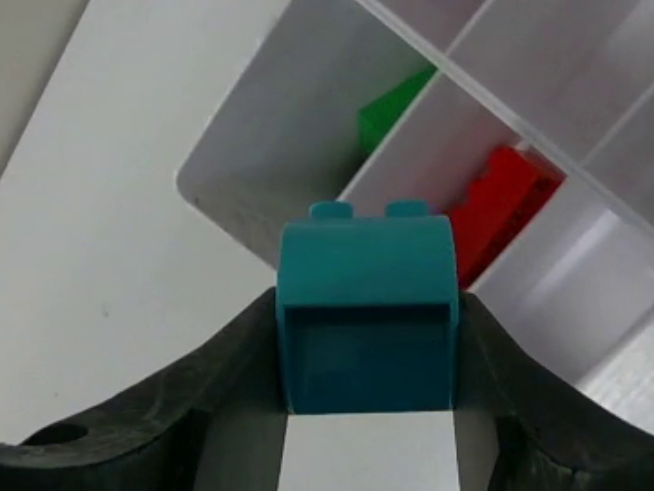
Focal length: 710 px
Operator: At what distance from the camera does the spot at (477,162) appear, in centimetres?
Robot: Maybe 29.9 centimetres.
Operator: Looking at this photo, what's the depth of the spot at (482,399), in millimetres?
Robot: Estimated at 95 millimetres.
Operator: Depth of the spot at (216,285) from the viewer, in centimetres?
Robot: About 43.0 centimetres from the camera.
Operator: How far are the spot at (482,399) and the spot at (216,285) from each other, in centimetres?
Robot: It's about 34.6 centimetres.
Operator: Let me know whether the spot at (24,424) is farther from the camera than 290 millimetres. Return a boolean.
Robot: True
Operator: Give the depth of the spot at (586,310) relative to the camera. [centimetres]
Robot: It's roughly 30.4 centimetres from the lens.
